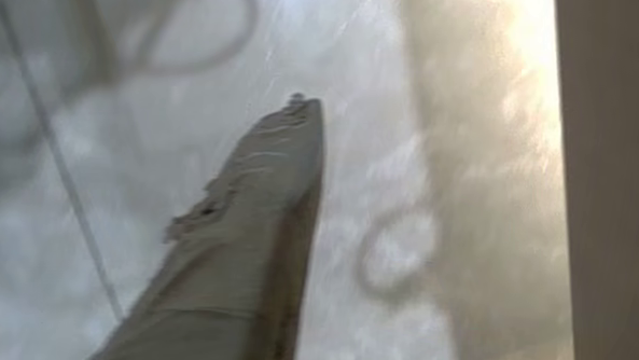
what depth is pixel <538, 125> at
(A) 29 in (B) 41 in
A
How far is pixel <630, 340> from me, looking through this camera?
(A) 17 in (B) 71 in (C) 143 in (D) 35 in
A
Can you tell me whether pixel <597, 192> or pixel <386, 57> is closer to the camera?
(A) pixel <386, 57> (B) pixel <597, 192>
B
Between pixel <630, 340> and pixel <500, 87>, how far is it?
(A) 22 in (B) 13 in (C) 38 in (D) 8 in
B
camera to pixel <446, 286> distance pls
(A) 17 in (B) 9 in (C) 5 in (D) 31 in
D
